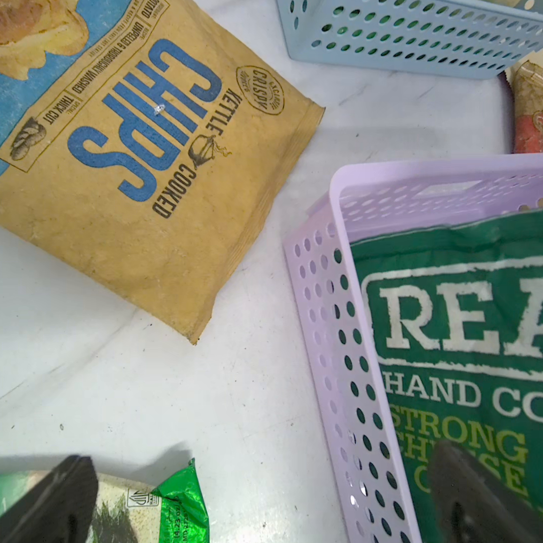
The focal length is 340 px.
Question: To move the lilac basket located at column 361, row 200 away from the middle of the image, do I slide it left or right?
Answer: right

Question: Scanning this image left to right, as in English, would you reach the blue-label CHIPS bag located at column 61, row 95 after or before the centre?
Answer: before

